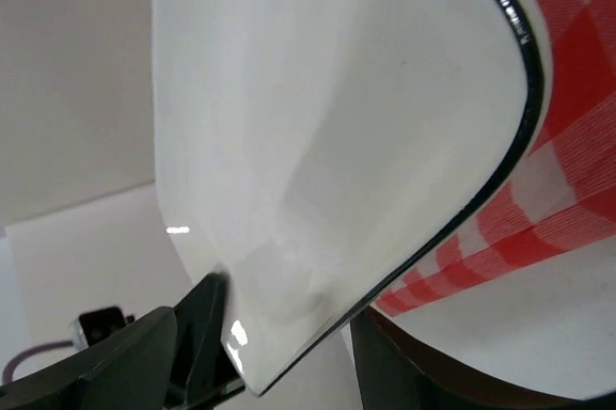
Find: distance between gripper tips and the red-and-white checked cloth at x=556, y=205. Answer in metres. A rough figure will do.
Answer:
0.12
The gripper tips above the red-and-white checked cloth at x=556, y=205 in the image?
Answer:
no
